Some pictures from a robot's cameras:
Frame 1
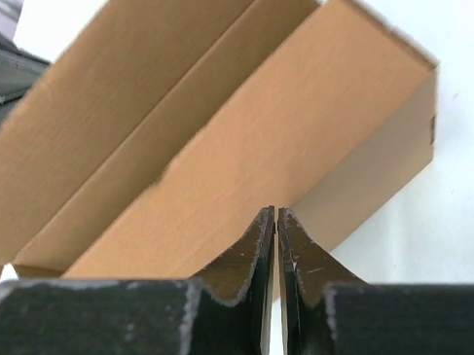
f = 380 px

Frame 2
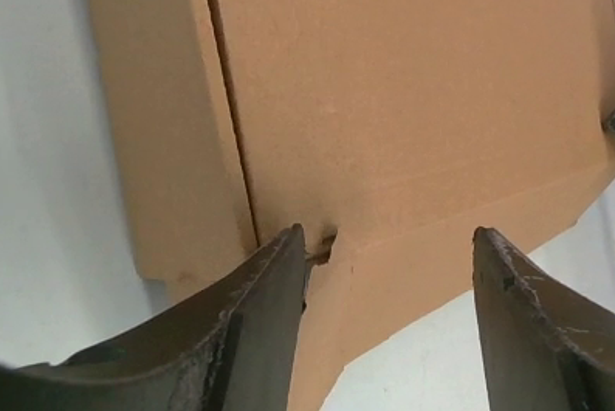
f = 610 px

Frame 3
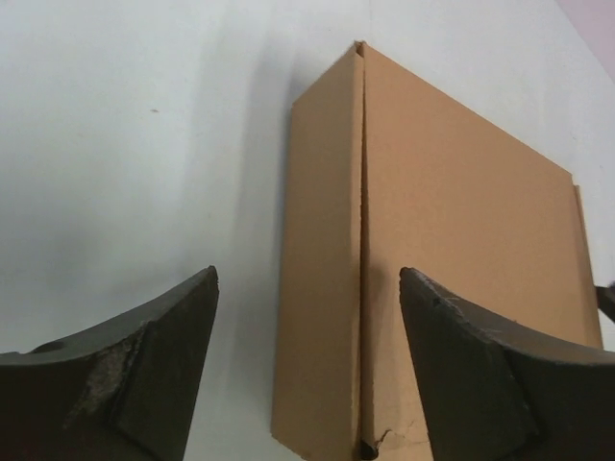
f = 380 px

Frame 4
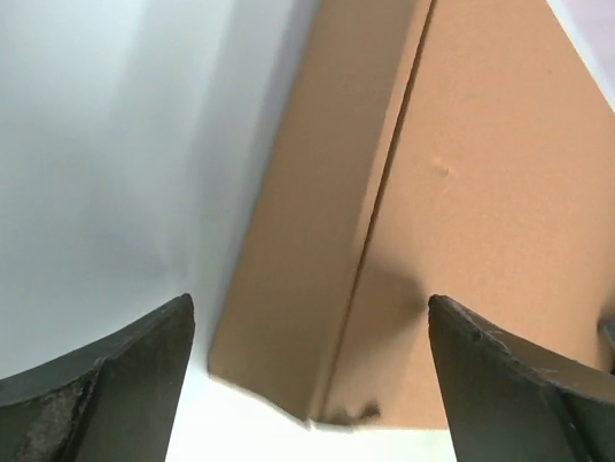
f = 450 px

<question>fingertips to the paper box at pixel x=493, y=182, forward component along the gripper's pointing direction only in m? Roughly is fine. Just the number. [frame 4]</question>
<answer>0.04</answer>
